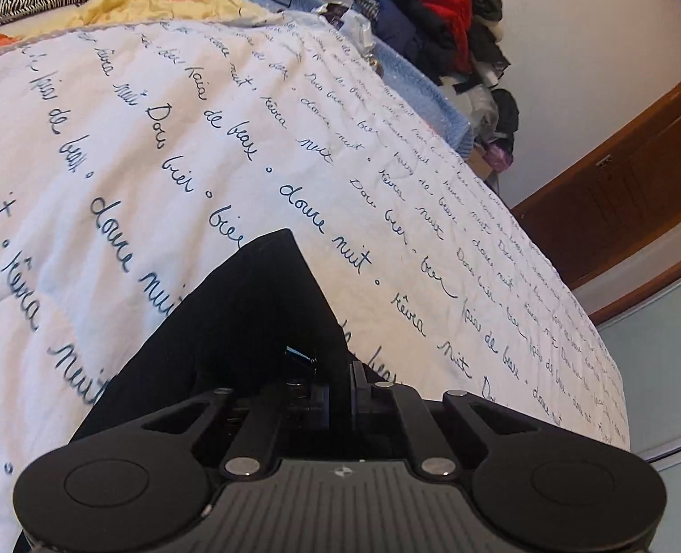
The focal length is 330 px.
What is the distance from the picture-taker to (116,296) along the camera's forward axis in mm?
151

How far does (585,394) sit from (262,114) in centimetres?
63.8

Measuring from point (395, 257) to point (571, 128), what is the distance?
2230mm

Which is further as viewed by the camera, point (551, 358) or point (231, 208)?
point (551, 358)

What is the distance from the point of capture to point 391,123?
465 mm

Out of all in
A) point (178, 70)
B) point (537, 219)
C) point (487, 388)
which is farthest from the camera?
point (537, 219)

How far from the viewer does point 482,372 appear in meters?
0.298

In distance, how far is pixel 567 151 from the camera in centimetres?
176.1

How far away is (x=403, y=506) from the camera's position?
49 millimetres

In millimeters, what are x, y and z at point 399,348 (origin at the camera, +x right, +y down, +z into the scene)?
(46, 55, 251)

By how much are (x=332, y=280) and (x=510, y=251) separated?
14.78 inches

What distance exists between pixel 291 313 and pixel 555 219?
244.3 centimetres

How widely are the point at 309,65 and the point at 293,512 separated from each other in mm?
499

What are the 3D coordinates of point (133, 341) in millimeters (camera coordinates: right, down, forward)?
(-108, 33, 148)

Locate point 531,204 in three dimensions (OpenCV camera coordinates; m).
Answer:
(1.346, -0.525, 2.047)

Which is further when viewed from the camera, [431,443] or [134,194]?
[134,194]

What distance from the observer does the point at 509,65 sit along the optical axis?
162.4 centimetres

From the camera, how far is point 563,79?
149.6 cm

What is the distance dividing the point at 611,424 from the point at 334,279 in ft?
2.274

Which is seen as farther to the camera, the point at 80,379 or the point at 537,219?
the point at 537,219

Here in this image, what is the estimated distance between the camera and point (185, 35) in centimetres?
27.8

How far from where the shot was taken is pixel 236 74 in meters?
0.293

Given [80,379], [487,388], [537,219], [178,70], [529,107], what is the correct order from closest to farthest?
[80,379], [178,70], [487,388], [529,107], [537,219]
